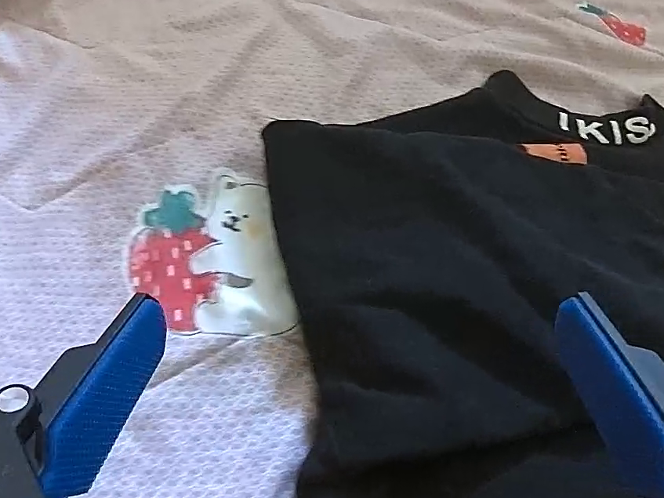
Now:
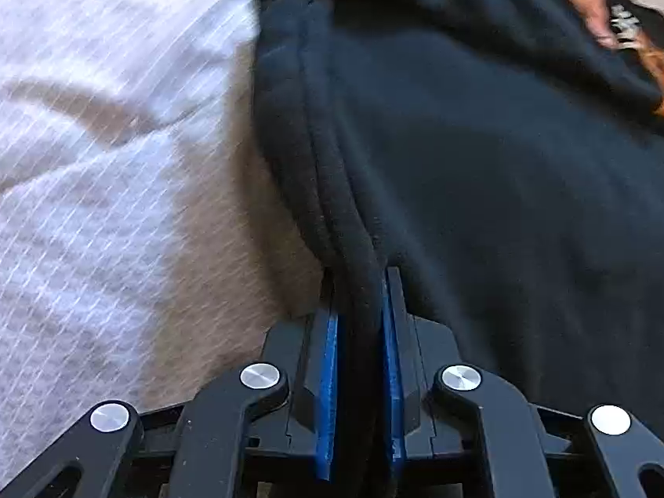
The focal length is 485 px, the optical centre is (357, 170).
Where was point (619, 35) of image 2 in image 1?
out of view
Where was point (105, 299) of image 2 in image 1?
out of view
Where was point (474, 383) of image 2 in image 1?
on the gripper
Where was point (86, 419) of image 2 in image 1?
on the gripper
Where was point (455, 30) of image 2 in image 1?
[554, 435]
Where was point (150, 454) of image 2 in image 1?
on the gripper
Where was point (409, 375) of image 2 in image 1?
on the gripper
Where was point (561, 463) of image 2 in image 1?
on the gripper
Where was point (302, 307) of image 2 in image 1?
out of view
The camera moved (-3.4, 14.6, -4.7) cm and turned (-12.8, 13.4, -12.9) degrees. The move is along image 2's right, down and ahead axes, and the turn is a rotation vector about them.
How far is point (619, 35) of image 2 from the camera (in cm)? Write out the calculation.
Same point in image 1: out of view, so can't triangulate
Depth ≈ 33.0 cm
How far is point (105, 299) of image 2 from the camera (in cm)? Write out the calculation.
Same point in image 1: out of view, so can't triangulate
Depth ≈ 12.3 cm
